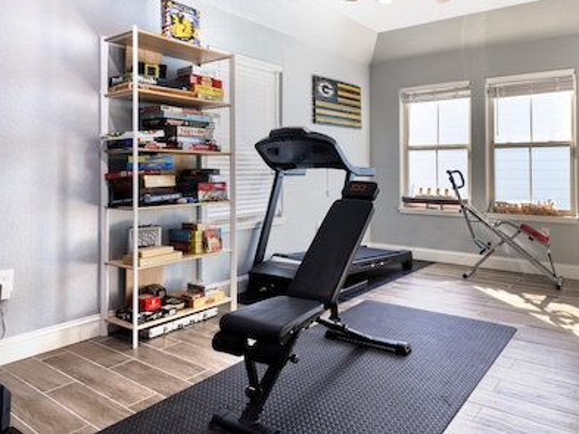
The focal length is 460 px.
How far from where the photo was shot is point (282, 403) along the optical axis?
2.45 metres

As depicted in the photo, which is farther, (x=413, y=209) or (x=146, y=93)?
(x=413, y=209)

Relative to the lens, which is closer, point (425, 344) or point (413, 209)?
point (425, 344)

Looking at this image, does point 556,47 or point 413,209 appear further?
point 413,209

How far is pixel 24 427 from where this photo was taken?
2369 mm

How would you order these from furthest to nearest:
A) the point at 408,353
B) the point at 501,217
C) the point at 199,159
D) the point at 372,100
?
the point at 372,100 > the point at 501,217 > the point at 199,159 > the point at 408,353

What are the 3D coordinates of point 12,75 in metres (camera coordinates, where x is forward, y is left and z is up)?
(3.05, 1.70, 0.89)

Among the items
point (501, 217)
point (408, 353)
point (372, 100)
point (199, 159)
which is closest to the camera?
point (408, 353)

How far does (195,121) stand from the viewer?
368cm

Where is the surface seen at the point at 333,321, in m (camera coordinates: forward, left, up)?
(3.26, -0.32, -0.73)

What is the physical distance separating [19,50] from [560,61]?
499 centimetres

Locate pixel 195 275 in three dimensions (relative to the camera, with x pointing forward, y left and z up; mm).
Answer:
(4205, 800, -504)

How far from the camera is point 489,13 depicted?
478 cm

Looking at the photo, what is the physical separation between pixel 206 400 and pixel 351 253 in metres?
1.08

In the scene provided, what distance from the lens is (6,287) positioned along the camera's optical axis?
3.11 metres

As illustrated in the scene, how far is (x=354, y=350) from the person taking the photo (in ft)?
10.2

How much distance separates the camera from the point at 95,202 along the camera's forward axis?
3.53m

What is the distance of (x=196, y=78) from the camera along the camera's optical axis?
3621mm

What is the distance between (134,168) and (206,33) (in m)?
1.68

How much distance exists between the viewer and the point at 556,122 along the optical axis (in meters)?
4.79

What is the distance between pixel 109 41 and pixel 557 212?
470cm

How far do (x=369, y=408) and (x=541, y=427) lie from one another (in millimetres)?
819

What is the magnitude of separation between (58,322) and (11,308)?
1.06 feet
